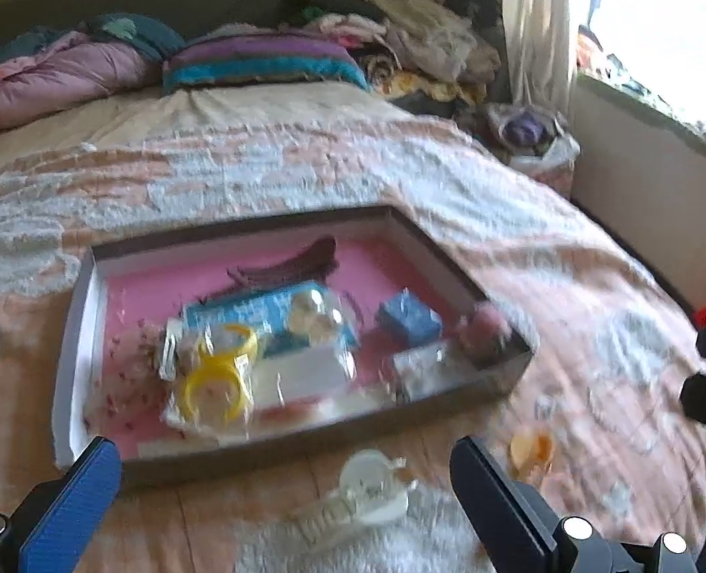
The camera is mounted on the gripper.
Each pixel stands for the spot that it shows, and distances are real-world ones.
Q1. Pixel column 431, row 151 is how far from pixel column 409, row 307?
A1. 47.9 cm

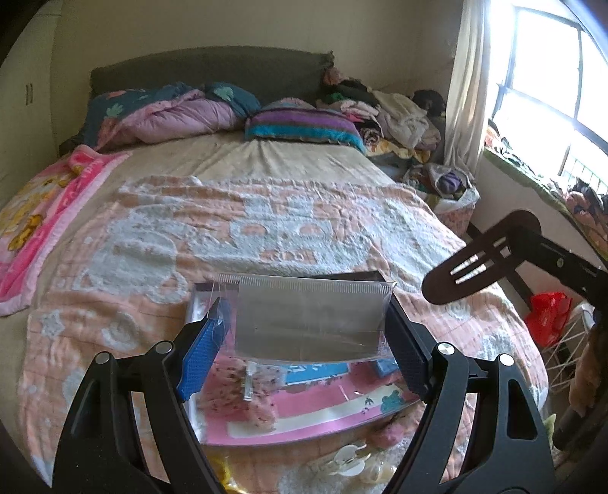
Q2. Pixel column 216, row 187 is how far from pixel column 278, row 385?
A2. 51.2 cm

